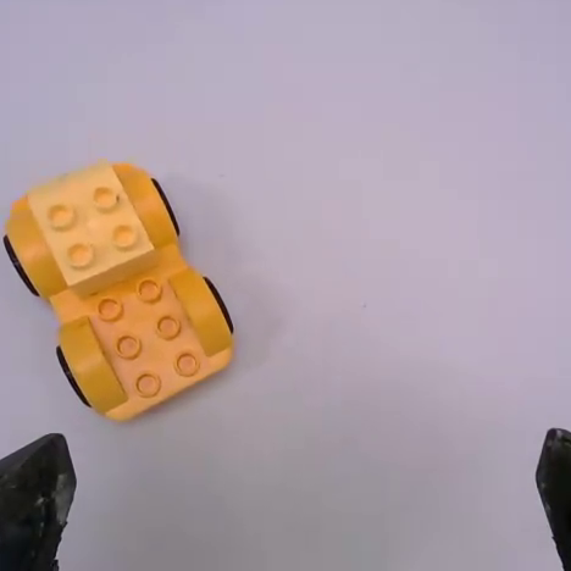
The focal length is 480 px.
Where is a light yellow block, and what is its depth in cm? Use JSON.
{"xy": [95, 234], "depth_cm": 16.7}
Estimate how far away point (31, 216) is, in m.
0.17
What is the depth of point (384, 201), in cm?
24.2
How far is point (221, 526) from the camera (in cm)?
18.6
